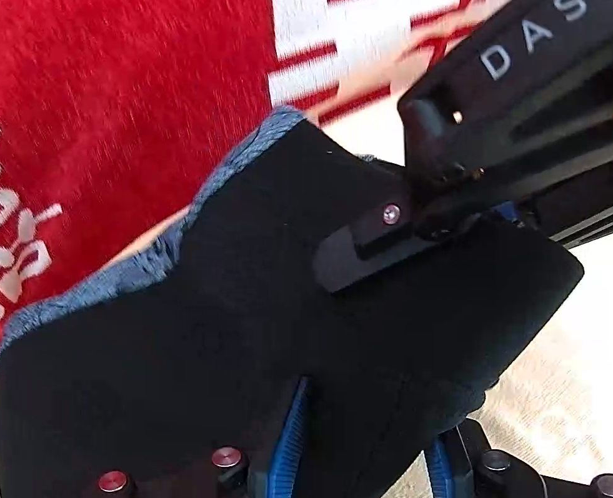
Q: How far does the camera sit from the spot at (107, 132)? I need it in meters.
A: 0.240
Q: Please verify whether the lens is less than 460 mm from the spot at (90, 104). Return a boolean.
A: True
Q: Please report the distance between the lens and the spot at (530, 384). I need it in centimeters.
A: 16.2
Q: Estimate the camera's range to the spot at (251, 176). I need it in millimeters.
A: 172
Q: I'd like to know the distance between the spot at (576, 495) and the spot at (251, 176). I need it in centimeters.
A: 16.6
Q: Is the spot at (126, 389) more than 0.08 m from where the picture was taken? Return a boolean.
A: True
